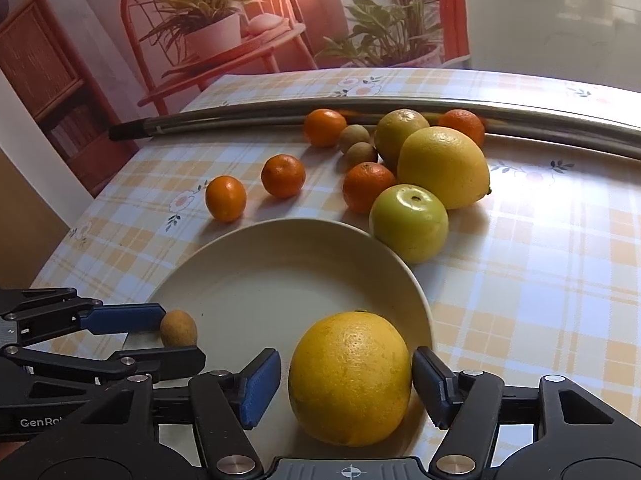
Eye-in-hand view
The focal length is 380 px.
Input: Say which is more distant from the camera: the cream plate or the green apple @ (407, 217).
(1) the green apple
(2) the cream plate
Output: (2) the cream plate
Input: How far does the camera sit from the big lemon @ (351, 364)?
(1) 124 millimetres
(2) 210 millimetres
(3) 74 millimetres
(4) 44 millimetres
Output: (1) 124 millimetres
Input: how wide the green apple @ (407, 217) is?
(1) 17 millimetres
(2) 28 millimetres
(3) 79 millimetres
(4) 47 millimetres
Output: (4) 47 millimetres
